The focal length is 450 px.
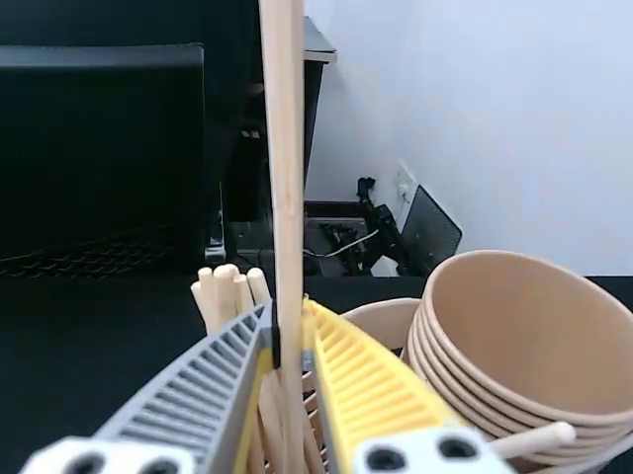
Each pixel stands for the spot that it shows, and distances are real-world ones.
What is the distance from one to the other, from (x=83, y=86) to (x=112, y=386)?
24.9 cm

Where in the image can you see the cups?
[515, 335]

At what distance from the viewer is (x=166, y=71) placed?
15.81 inches

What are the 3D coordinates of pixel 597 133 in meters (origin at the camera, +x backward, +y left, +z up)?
(-0.828, -0.536, 0.179)

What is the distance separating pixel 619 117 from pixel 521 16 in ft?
1.14

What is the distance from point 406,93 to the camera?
148.5cm

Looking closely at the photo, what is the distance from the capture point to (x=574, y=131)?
87.6 centimetres

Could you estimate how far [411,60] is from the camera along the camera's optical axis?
1434mm

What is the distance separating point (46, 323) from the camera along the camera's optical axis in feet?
1.13

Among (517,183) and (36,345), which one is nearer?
(36,345)

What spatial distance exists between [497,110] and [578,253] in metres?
0.39

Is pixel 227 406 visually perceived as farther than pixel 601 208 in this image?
No

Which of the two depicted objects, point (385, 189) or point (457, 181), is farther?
point (385, 189)

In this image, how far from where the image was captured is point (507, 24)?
1.03 metres

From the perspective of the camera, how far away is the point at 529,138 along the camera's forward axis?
3.242 feet

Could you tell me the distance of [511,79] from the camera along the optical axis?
103.1 cm

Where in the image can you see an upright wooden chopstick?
(283, 179)

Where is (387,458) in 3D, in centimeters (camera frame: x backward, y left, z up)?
(-7.2, -1.3, -3.6)
